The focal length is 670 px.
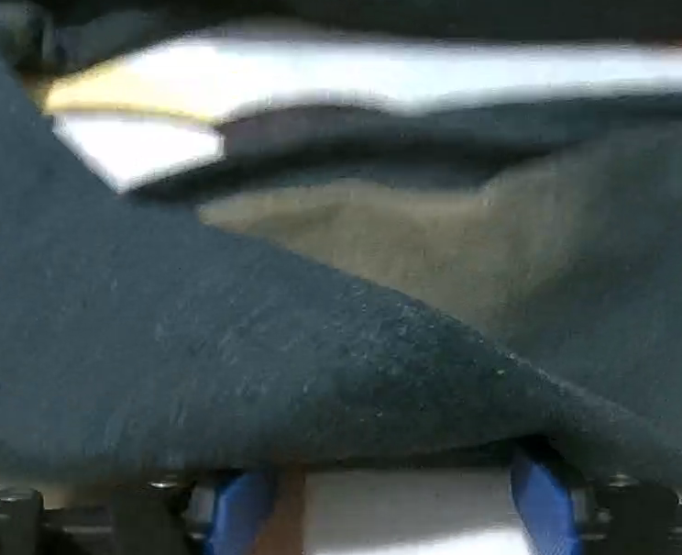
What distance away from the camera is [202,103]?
0.262m

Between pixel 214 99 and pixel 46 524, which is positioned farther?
pixel 214 99

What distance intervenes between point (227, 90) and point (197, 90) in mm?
13

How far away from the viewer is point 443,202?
8.43 inches

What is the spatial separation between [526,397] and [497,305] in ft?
0.281

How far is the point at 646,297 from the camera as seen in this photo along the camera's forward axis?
19.5cm

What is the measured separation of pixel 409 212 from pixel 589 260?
0.190 feet

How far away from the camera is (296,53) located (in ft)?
0.927

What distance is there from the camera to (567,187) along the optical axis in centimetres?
21.3

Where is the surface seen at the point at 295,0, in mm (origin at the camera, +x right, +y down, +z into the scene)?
(-21, -121, 282)

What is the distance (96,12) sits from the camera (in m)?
0.287

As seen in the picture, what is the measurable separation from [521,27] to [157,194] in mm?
180

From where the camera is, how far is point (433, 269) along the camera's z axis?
199mm

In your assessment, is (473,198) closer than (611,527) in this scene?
No

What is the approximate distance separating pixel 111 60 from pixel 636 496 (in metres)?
0.274

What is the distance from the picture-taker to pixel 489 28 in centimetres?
28.9

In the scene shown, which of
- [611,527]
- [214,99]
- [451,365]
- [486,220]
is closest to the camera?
[611,527]

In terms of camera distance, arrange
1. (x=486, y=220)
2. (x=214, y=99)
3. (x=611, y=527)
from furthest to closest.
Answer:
(x=214, y=99) > (x=486, y=220) > (x=611, y=527)

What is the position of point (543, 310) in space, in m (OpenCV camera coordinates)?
(0.059, 0.010, 0.192)

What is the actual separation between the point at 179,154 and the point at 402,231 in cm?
9.3

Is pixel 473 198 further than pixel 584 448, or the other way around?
pixel 473 198

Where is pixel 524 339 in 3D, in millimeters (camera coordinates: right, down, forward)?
(52, 18, 188)

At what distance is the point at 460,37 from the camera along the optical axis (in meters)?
0.290
